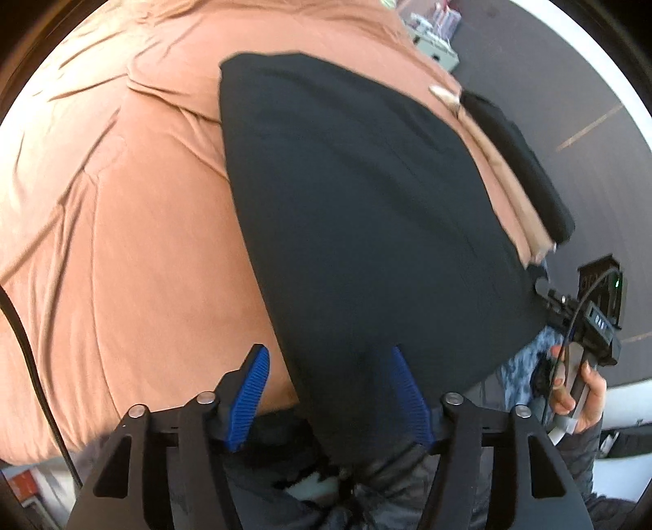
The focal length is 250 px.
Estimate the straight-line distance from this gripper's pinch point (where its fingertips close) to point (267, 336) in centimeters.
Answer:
5.0

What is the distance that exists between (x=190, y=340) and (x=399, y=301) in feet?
0.458

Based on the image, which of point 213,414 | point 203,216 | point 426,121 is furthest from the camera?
point 426,121

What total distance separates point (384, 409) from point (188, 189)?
212 mm

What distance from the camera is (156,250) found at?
148 millimetres

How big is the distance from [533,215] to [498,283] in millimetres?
250

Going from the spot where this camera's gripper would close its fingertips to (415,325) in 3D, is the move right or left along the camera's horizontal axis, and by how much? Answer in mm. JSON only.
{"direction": "right", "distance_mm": 61}

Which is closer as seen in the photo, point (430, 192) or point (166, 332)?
point (166, 332)

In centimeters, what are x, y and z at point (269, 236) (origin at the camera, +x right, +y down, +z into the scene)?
(-3.4, -2.7, 14.3)

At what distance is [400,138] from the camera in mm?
223

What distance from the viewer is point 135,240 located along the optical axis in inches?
5.64

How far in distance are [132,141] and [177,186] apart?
3.59 inches

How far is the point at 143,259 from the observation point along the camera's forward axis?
0.142 meters

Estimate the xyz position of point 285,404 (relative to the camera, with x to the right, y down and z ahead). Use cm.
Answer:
(-2.7, 8.2, 15.2)

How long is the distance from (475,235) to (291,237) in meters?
0.195

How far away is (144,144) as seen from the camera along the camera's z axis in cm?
16.5

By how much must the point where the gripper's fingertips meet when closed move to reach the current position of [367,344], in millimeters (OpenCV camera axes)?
(24, 2, 12)

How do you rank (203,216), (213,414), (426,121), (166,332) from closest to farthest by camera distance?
(213,414) → (166,332) → (203,216) → (426,121)

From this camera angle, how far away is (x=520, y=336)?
206 mm

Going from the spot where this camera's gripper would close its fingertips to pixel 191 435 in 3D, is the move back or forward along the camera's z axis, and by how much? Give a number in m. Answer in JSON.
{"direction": "back", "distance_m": 0.077}

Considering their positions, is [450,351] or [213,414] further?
[450,351]

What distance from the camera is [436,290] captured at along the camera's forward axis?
0.582ft

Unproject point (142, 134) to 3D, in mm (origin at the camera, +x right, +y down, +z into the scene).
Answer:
(-184, -148, 166)

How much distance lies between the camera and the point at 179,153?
0.578 ft

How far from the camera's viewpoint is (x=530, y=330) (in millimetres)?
217

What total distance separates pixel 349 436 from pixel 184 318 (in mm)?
126
